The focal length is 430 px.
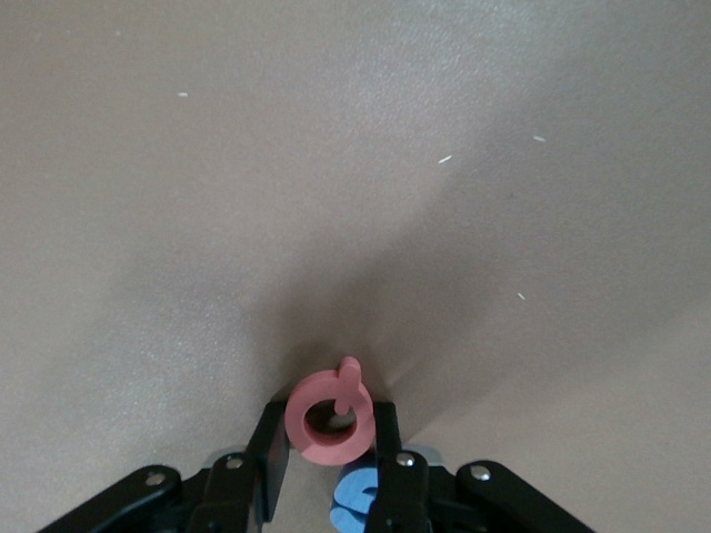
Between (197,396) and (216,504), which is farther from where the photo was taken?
(197,396)

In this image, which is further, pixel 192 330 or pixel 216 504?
pixel 192 330

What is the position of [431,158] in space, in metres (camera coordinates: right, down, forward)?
(0.024, -0.036, 0.142)

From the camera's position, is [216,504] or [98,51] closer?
[216,504]

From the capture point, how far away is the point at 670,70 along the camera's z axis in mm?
137

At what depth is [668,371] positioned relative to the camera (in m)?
0.154

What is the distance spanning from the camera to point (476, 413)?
0.158 metres

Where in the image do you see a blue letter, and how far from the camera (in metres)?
[356,494], 0.156 metres

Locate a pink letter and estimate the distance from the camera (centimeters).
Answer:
[328, 418], 15.8 centimeters

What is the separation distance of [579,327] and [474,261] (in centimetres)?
4.5

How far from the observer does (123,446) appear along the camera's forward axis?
0.163 meters

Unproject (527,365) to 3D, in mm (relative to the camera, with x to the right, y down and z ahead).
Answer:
(61, 35, 154)

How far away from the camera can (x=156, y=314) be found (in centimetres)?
15.3

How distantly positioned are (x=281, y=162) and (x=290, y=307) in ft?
0.163

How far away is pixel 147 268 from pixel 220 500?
87 millimetres

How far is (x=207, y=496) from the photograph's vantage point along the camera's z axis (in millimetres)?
98

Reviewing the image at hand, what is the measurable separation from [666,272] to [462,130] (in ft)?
0.284

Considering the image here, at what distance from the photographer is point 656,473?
16.1 centimetres

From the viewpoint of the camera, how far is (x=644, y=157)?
0.141 metres
